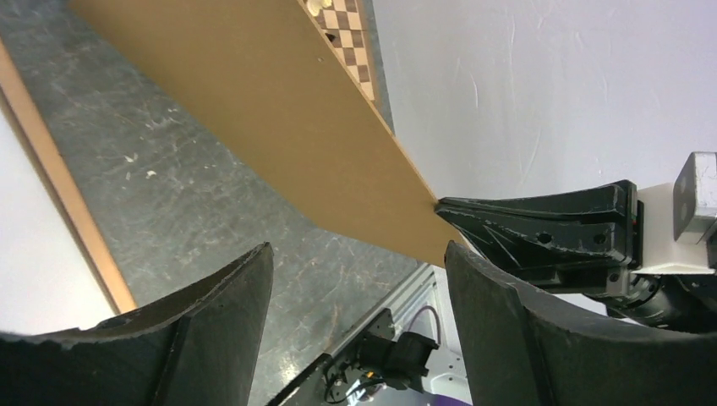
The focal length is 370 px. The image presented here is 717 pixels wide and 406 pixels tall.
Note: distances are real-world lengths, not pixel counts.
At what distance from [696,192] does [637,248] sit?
5.2 cm

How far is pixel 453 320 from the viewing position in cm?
93.3

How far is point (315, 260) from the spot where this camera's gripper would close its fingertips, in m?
0.459

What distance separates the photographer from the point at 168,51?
312 millimetres

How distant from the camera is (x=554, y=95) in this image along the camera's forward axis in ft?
2.080

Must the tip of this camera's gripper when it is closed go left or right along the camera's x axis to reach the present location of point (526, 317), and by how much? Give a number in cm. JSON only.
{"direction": "right", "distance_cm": 3.7}

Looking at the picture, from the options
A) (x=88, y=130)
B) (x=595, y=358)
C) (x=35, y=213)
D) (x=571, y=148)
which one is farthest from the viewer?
(x=571, y=148)

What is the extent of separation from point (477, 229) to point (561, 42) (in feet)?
1.608

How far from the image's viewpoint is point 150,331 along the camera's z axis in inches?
2.52

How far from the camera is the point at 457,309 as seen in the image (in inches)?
5.18

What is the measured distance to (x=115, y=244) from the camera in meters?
0.370

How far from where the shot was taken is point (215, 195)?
0.456 m

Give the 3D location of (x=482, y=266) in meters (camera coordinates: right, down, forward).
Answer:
(0.036, 0.019, 0.113)

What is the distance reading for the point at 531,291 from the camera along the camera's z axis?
0.093 metres

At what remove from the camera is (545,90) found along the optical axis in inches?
25.18

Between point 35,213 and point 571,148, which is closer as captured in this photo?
point 35,213

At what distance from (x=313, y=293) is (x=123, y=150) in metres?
0.338

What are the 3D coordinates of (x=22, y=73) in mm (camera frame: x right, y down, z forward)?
(-296, -114, 314)

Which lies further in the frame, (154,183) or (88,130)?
(154,183)

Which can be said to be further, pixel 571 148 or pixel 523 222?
pixel 571 148

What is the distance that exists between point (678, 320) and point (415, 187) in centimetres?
22.2

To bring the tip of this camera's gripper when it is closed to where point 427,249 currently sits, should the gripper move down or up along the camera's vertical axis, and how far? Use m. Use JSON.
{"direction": "down", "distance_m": 0.030}

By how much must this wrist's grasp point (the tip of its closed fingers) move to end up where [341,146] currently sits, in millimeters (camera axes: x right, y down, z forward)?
(-17, -65, 144)

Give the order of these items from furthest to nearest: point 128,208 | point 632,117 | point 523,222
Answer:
1. point 632,117
2. point 128,208
3. point 523,222

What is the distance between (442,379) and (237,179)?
42.2cm

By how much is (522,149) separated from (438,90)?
0.202 m

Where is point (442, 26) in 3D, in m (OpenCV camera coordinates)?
(0.149, -0.341, 0.697)
